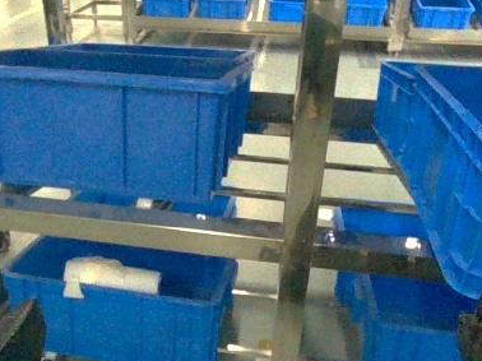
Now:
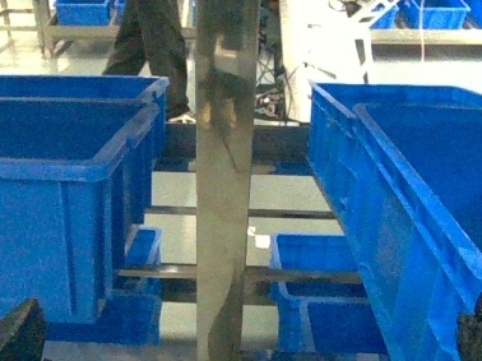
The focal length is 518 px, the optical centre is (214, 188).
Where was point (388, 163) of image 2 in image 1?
[437, 99]
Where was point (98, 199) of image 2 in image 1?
[220, 110]
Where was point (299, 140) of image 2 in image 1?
[366, 113]
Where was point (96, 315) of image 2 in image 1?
[209, 199]
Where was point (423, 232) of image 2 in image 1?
[456, 133]
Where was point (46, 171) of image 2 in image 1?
[189, 84]
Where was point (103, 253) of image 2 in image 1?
[218, 153]
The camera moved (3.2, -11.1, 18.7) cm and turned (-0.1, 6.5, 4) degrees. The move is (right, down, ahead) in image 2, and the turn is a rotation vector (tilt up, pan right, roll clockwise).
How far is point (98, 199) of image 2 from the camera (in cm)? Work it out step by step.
Same point in image 1: (220, 110)
Lens distortion: small
Without the rotation = (220, 110) rotated by (0.1, -6.5, -4) degrees = (156, 110)
Parallax in y = 110 - 199 = -89 px
Pixels from centre = 110 - 188 = -78 px
Depth = (focal length * move down - pixels from centre * move ahead) / parallax = (518 * (-11.1) - (-78) * 18.7) / (-89) = (-5749.8 - (-1458.6)) / (-89) = -4291.2 / (-89) = 48.2 cm
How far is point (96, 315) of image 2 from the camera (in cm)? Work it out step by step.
Same point in image 1: (209, 199)
Lens distortion: small
Without the rotation = (209, 199) rotated by (0.1, -6.5, -4) degrees = (151, 201)
Parallax in y = 201 - 315 = -114 px
Pixels from centre = 201 - 188 = 13 px
Depth = (focal length * move down - pixels from centre * move ahead) / parallax = (518 * (-11.1) - 13 * 18.7) / (-114) = (-5749.8 - 243.1) / (-114) = -5992.9 / (-114) = 52.6 cm
